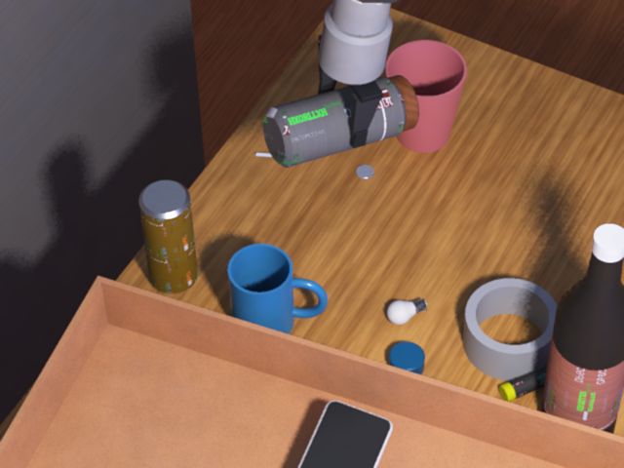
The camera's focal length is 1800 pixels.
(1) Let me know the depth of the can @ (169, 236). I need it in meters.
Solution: 1.86 m
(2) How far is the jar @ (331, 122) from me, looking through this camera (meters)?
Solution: 1.79 m
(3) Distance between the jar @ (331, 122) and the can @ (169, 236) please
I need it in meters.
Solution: 0.21 m
